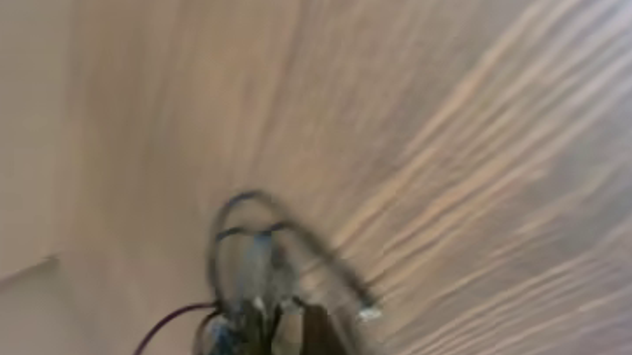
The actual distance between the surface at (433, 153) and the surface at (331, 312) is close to 0.177 metres.
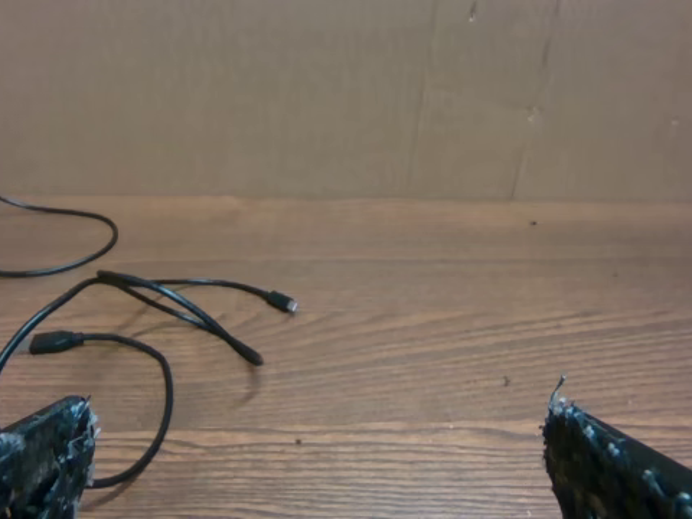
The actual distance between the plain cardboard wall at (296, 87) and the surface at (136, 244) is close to 0.259 metres.
